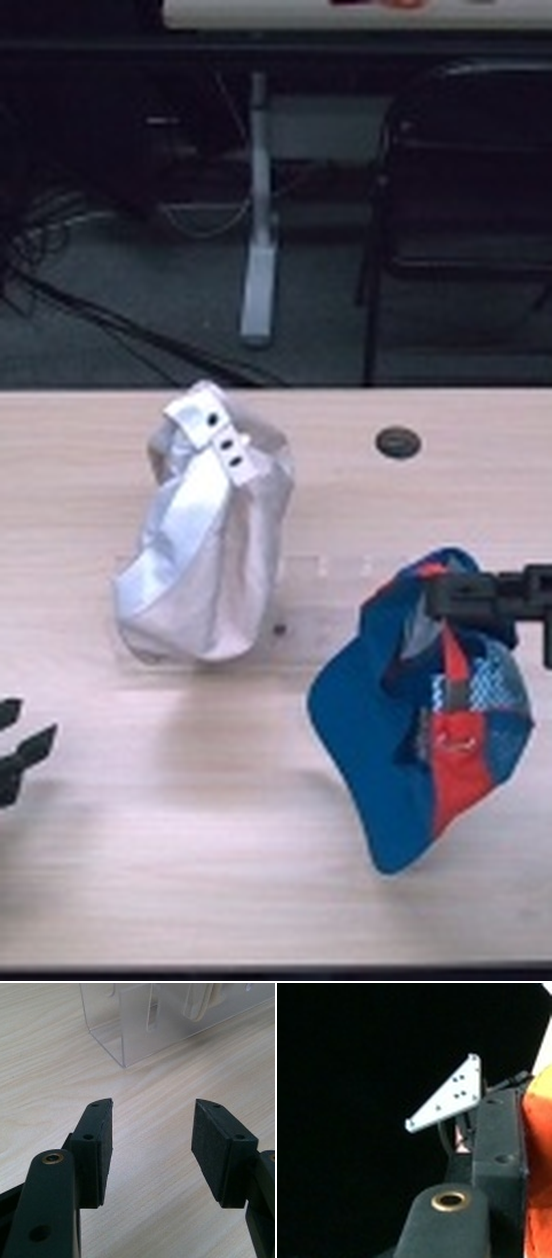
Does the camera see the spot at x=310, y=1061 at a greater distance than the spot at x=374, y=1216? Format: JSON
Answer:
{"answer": false}
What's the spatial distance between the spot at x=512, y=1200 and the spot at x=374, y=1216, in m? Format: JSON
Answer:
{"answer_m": 1.42}
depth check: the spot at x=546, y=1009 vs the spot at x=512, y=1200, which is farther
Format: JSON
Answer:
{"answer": "spot at x=546, y=1009"}
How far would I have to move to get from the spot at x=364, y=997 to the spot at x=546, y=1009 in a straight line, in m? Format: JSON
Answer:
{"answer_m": 0.57}
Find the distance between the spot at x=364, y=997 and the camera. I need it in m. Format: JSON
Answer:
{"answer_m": 1.25}
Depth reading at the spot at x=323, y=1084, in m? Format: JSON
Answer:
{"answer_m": 1.29}
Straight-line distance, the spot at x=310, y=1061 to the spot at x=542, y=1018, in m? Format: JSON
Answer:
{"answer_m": 0.70}
